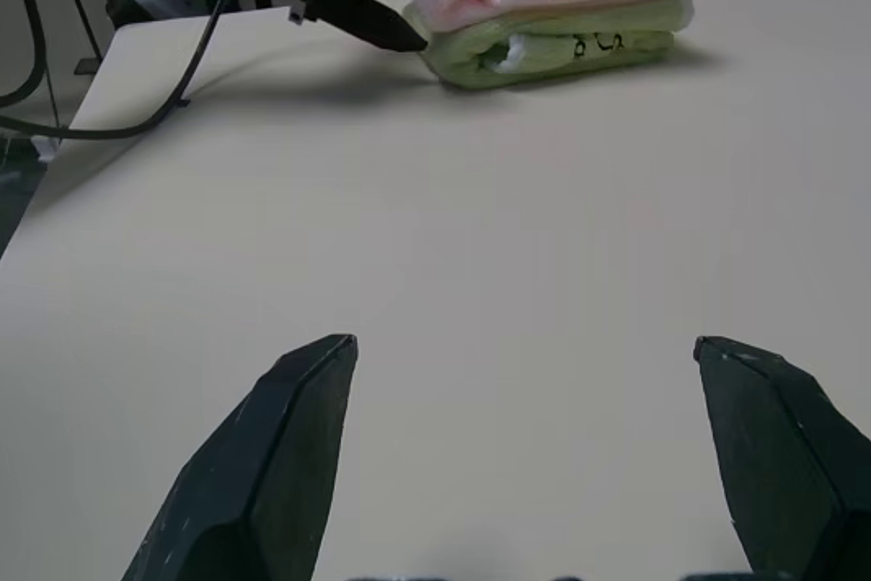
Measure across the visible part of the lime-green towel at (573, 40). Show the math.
Physical span ~ 17.6 cm
Edge pixels: (428, 48), (672, 36)
Span in pixels = sqrt((672 - 428)**2 + (48 - 36)**2) = 244 px
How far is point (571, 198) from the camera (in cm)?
30.6
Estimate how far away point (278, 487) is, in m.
0.09
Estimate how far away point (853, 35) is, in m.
0.52
